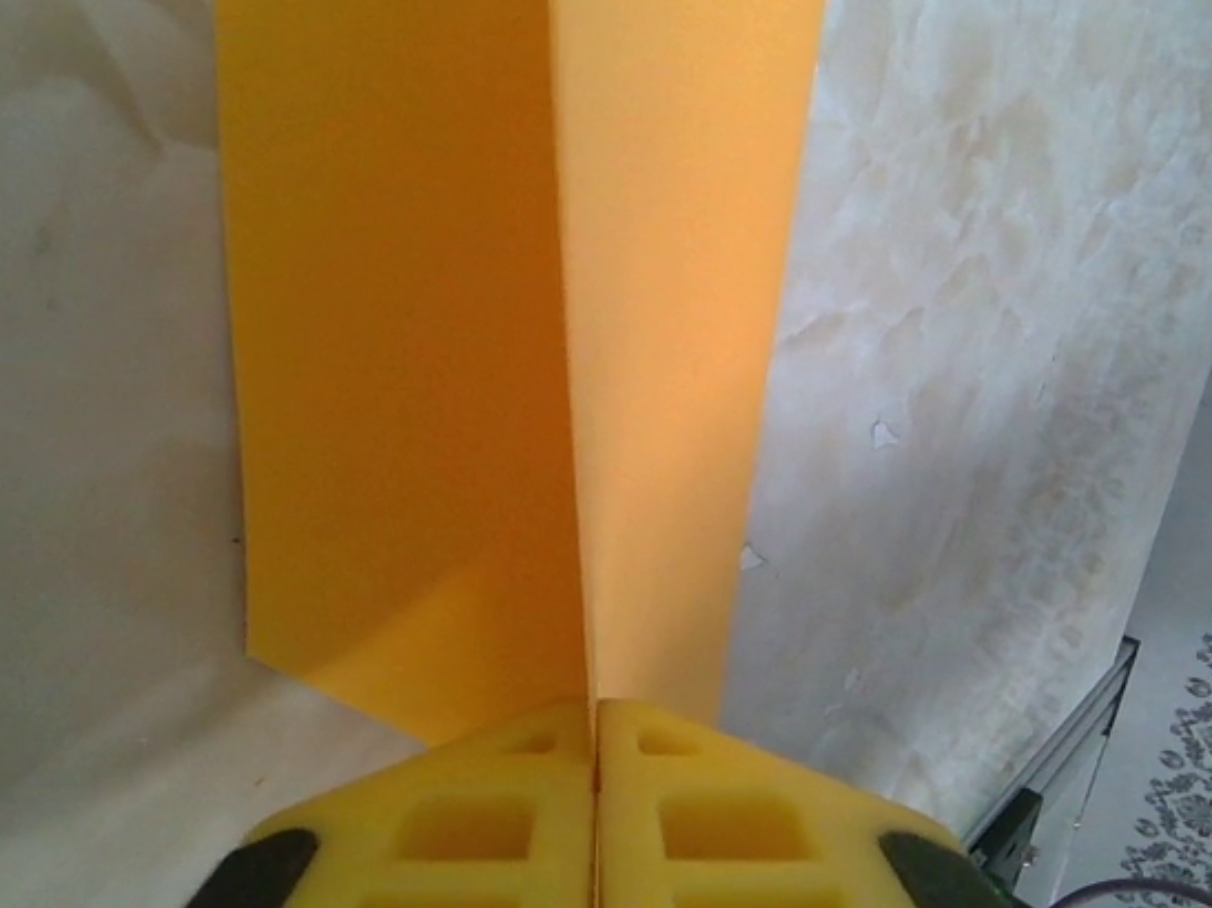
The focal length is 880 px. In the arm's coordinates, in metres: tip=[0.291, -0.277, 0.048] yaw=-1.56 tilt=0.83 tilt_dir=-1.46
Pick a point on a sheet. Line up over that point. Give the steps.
Sheet: at (406, 328)
Where the gripper would land: (412, 620)
Error right in the picture ≈ -0.011 m
Error up in the picture ≈ 0.045 m
Picture right, in the arm's axes = (cos(yaw), sin(yaw)) = (cos(-1.56), sin(-1.56)) = (0.011, -1.000)
Picture up, in the arm's axes = (-sin(yaw), cos(yaw)) = (1.000, 0.011)
Move = error right × picture right + error up × picture up = -0.011 × (0.011, -1.000) + 0.045 × (1.000, 0.011) = (0.045, 0.011) m
New position = tip + move = (0.291, -0.277) + (0.045, 0.011) = (0.336, -0.266) m
Length of the move = √(0.045² + 0.011²) = 0.046 m
Lined up already (within 0.02 m)? 0.046 ≥ 0.02, so no
